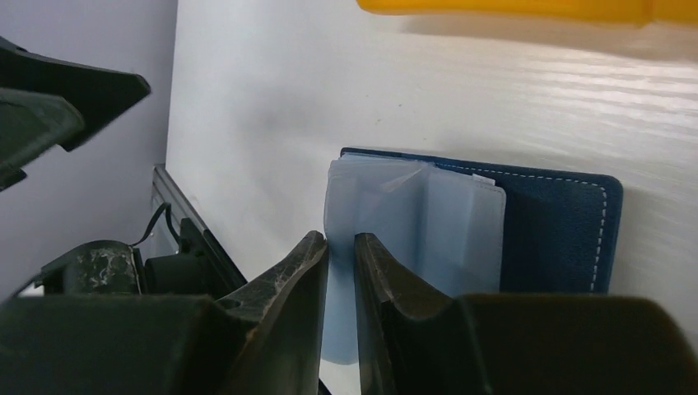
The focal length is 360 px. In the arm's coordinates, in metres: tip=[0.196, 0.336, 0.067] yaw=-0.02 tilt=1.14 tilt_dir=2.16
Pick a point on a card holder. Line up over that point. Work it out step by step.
Card holder: pixel (563, 203)
Going straight down, the gripper lands at: (340, 239)
Error right in the picture: about 0.067 m
Error up in the picture: about 0.017 m
Picture right, in the arm's axes = (cos(yaw), sin(yaw)) = (cos(-0.02), sin(-0.02)) = (1.000, -0.020)
Picture up, in the arm's axes = (-sin(yaw), cos(yaw)) = (0.020, 1.000)
Move = error right * picture right + error up * picture up = 0.067 * (1.000, -0.020) + 0.017 * (0.020, 1.000) = (0.067, 0.016) m
Target = tip + move = (0.196, 0.336) + (0.067, 0.016) = (0.263, 0.352) m
Distance to move = sqrt(0.067^2 + 0.016^2) = 0.069 m
Lined up before the move (within 0.02 m)? 0.069 >= 0.02, so no
